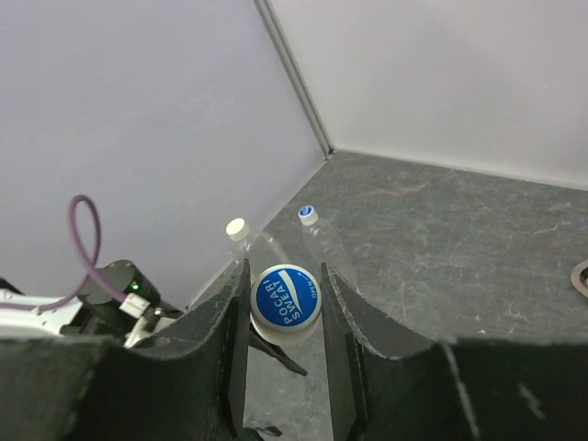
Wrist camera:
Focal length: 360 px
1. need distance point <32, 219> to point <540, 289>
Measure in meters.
~0.938 m
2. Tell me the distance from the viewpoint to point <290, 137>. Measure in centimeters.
~107.9 cm
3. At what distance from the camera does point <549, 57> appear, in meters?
~0.580 m
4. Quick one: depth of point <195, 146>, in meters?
~0.891 m
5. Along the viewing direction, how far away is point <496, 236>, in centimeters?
~67.9 cm
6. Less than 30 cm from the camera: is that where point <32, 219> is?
no
